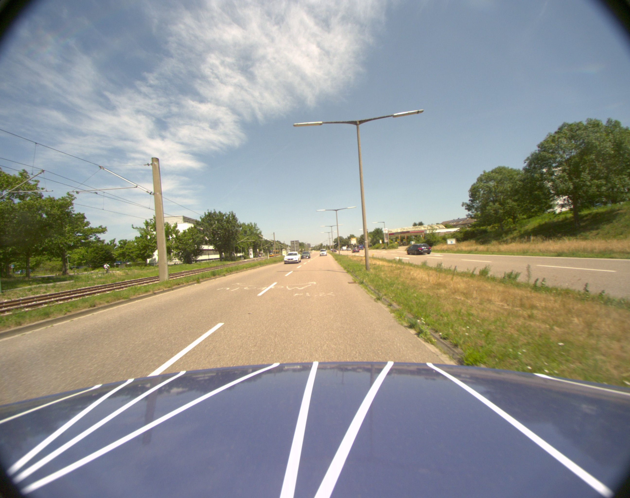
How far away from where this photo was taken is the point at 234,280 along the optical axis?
1303cm

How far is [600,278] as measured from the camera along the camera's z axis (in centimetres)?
783

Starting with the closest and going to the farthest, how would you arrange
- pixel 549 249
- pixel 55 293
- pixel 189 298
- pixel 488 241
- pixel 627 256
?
pixel 189 298, pixel 627 256, pixel 55 293, pixel 549 249, pixel 488 241

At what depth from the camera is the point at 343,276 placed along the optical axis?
1355 cm

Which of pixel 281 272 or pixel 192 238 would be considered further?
pixel 192 238

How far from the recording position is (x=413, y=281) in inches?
344

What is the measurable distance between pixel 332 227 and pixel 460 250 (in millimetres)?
44615

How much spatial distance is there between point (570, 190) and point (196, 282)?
32.5 meters

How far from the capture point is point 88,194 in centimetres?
1191

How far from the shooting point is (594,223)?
71.8 feet

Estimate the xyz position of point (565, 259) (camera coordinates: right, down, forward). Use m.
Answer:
(14.80, 0.48, 13.12)

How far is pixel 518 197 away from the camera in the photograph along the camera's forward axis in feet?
89.4

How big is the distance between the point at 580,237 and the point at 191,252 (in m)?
66.3

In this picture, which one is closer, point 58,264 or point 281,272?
point 281,272

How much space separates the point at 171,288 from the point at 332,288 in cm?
692

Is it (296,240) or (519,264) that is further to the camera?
(296,240)

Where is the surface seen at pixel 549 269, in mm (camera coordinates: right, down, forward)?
(11016, 843, 10437)

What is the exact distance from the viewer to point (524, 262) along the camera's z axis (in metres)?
13.4

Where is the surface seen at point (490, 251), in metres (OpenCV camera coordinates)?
(17.13, -0.04, 21.72)

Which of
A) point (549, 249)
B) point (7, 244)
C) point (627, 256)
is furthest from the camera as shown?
point (7, 244)

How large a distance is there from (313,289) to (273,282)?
3.12m

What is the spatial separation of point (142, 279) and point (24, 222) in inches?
459

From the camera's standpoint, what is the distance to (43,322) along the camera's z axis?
5171mm
